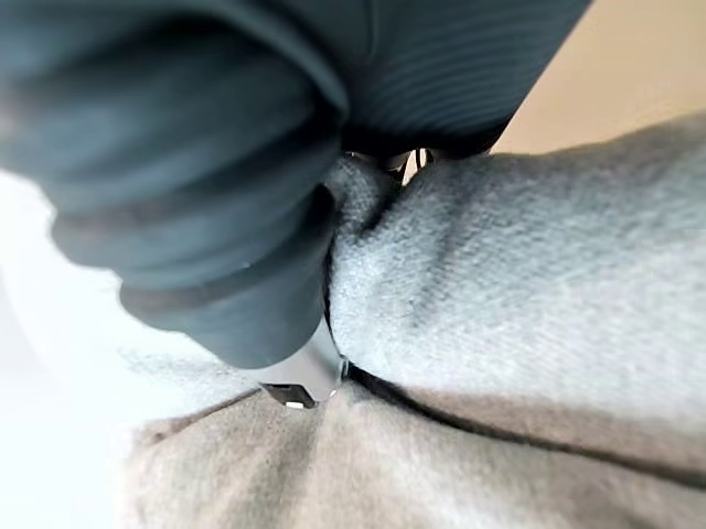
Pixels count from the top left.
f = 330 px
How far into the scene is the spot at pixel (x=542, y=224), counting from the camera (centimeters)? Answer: Around 6.7 centimeters.
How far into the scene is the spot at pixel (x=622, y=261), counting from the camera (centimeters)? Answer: Around 6.0 centimeters.
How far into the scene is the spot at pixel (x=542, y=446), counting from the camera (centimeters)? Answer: Around 7.5 centimeters.
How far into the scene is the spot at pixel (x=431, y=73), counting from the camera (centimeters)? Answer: Around 6.4 centimeters.
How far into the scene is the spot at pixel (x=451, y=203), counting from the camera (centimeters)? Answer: Around 7.8 centimeters.
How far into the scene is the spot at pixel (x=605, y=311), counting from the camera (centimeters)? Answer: Around 6.2 centimeters.
